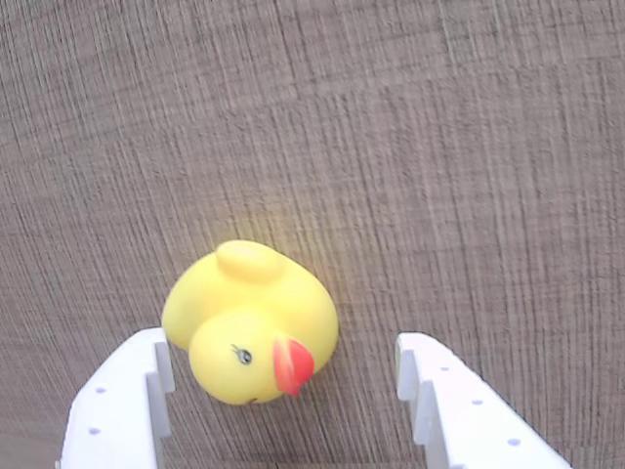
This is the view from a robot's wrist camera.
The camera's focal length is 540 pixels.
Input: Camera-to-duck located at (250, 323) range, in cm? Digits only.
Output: 10.2
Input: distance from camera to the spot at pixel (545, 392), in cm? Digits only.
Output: 11.6
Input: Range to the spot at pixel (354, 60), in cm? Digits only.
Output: 9.5
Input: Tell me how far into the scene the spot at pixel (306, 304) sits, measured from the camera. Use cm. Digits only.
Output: 10.6
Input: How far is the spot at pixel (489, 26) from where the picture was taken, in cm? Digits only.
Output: 8.9
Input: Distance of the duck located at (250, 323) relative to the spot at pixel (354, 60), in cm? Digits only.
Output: 5.4
